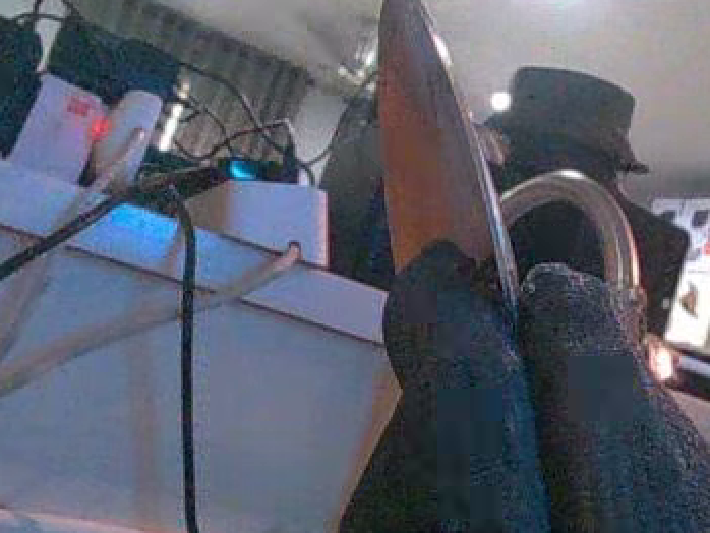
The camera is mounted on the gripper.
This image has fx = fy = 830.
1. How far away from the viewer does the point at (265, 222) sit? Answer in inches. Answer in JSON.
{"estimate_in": 20.2}
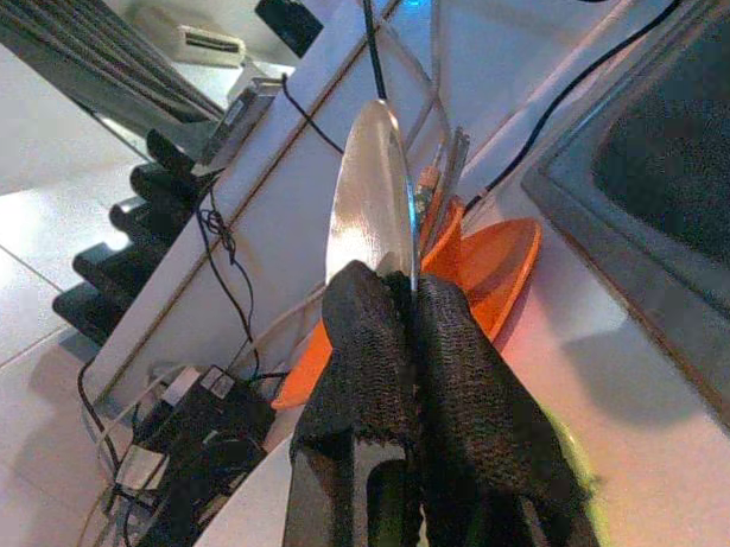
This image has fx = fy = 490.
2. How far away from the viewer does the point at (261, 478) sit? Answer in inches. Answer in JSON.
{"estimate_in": 8.2}
